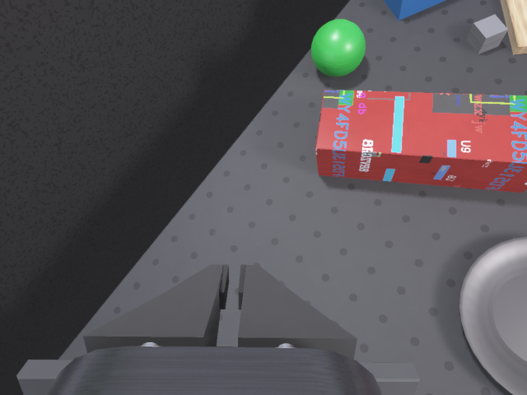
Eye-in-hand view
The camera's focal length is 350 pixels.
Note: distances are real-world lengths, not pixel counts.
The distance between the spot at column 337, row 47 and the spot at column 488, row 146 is 0.20m.
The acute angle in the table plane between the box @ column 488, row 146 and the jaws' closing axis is 10°.
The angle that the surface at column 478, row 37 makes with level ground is 89°.
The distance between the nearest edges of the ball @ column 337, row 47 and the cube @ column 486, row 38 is 0.13m.
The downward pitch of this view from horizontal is 67°.
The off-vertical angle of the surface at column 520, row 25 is 90°.
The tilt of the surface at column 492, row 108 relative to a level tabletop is 0°.
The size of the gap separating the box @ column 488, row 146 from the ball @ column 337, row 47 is 0.05m.
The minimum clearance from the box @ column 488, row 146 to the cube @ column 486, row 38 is 0.11m.
